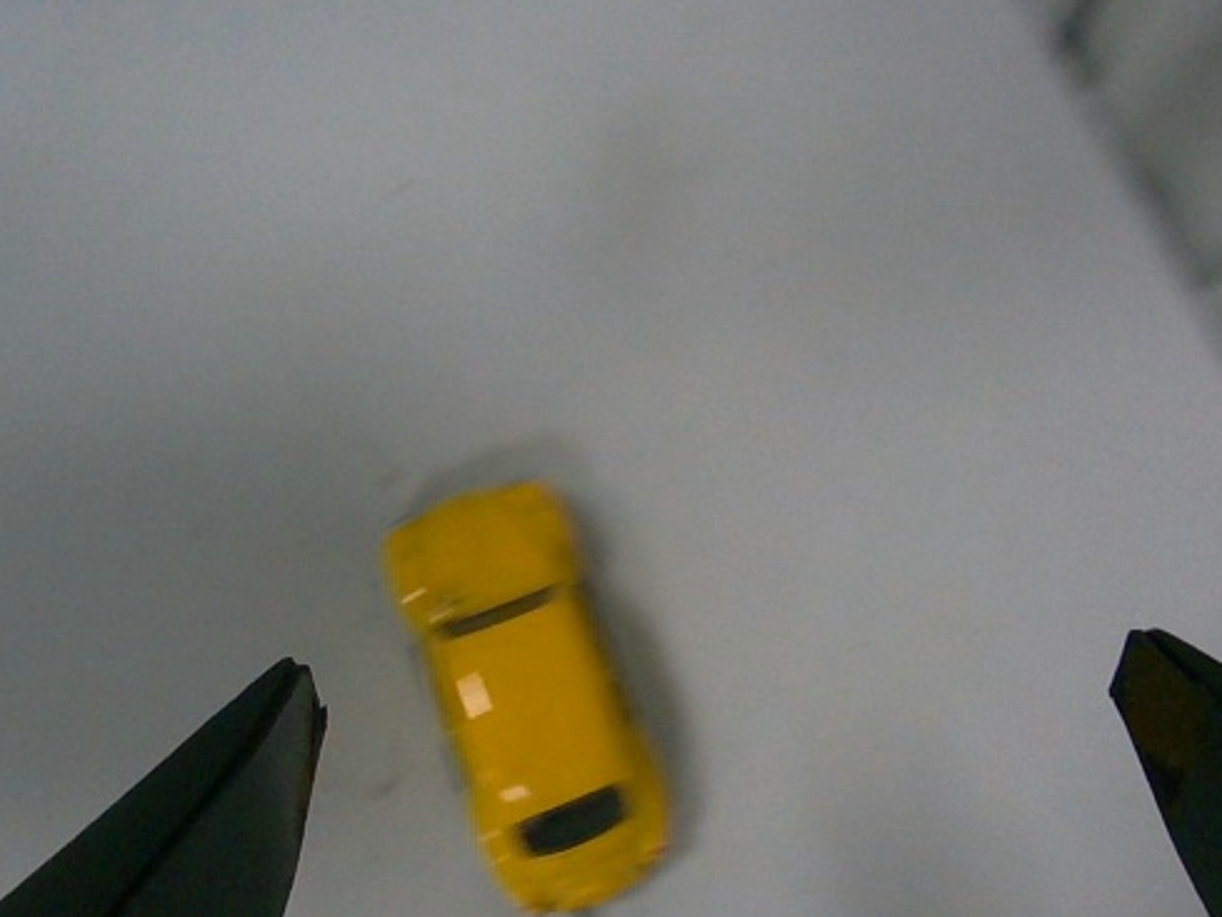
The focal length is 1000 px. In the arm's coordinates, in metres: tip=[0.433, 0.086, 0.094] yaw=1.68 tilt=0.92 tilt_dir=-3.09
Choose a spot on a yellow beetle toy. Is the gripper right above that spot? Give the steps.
Yellow beetle toy: at (526, 695)
Spot straight below the gripper: (572, 778)
Gap right in the picture: about -0.012 m
Gap up in the picture: about 0.019 m
Picture right, in the arm's axes = (cos(yaw), sin(yaw)) = (cos(1.68), sin(1.68)) = (-0.109, 0.994)
Picture up, in the arm's axes = (-sin(yaw), cos(yaw)) = (-0.994, -0.109)
Move = gap right * picture right + gap up * picture up = -0.012 * (-0.109, 0.994) + 0.019 * (-0.994, -0.109) = (-0.018, -0.014) m
Goal = tip + move = (0.433, 0.086) + (-0.018, -0.014) = (0.415, 0.072) m
Length of the move = sqrt((-0.018)^2 + (-0.014)^2) = 0.023 m
Lined up (within 0.02 m)? 0.023 >= 0.02, so no
